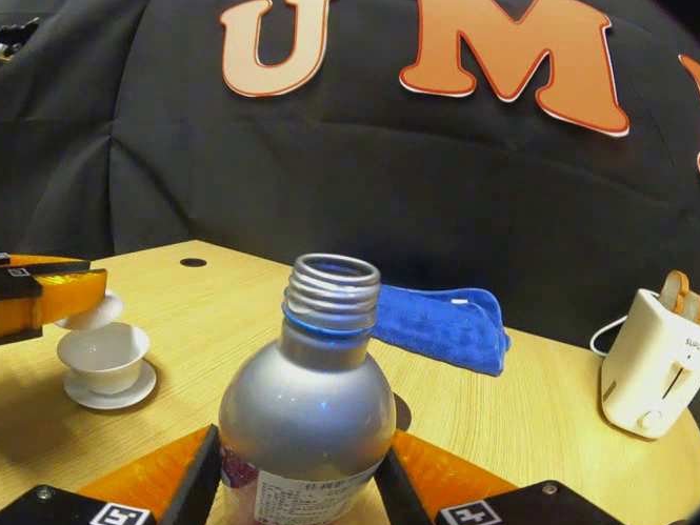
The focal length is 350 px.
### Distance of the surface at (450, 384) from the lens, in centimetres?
The camera is 34.0 centimetres from the surface at (450, 384).

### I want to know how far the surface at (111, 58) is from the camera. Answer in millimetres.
617 millimetres, roughly.

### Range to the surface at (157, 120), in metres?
It's about 0.671 metres away.

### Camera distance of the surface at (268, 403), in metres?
Approximately 0.083 metres.

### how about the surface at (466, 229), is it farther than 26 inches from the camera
no

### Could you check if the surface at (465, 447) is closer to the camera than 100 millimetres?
no

